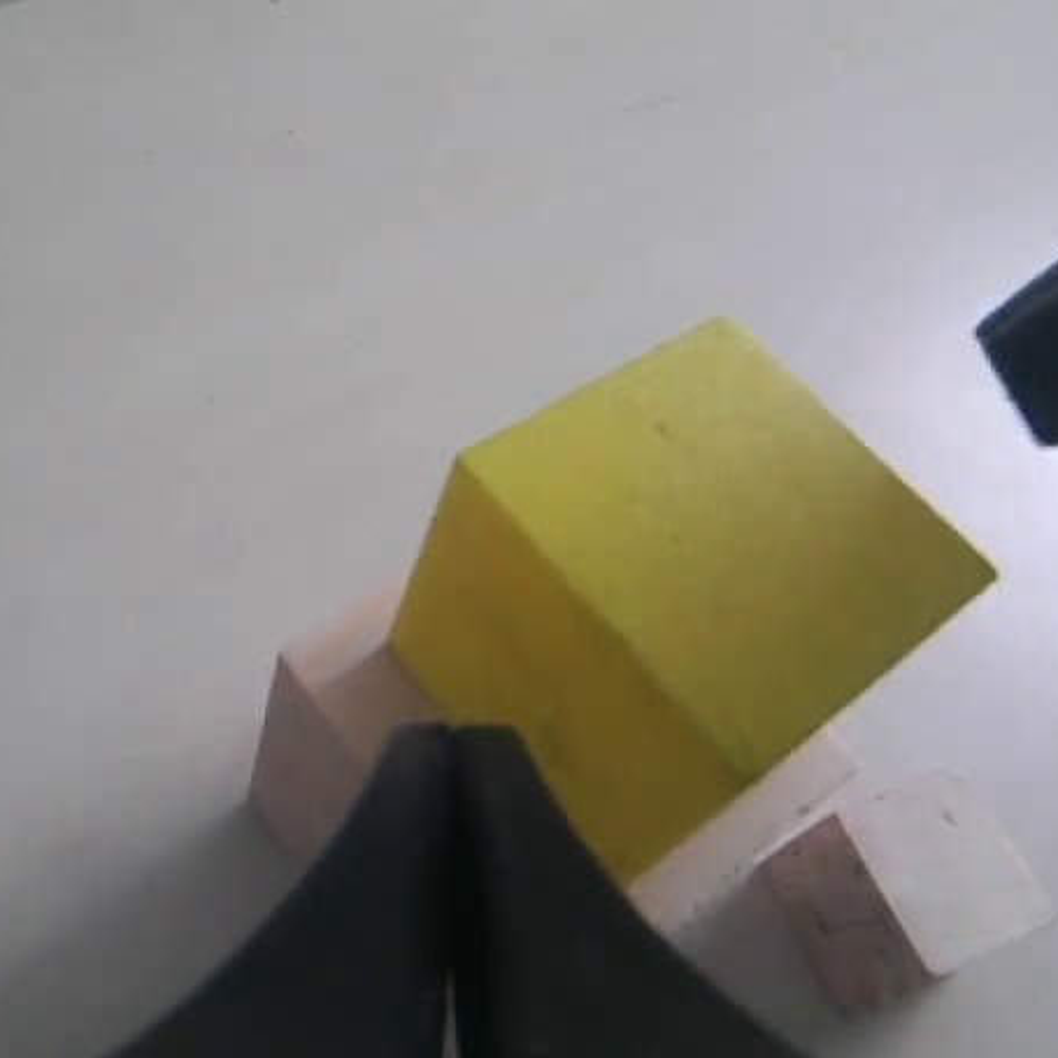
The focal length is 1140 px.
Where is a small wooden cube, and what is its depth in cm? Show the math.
Position in the image: (903, 884)
Endpoints: (798, 941), (1005, 835)
Size in pixels = √((1005 − 798)² + (941 − 835)²) = 233 px
Actual size ≈ 5.4 cm
Distance from the camera = focal length × actual size ÷ size in pixels = 1140 × 5.4 ÷ 233 = 26.4 cm
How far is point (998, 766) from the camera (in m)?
0.321
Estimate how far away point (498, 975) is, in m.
0.074
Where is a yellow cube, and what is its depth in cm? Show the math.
Position in the image: (670, 570)
Endpoints: (530, 420), (804, 739)
Size in pixels = √((804 − 530)² + (739 − 420)²) = 421 px
Actual size ≈ 5.5 cm
Distance from the camera = focal length × actual size ÷ size in pixels = 1140 × 5.5 ÷ 421 = 14.9 cm
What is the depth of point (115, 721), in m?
0.270
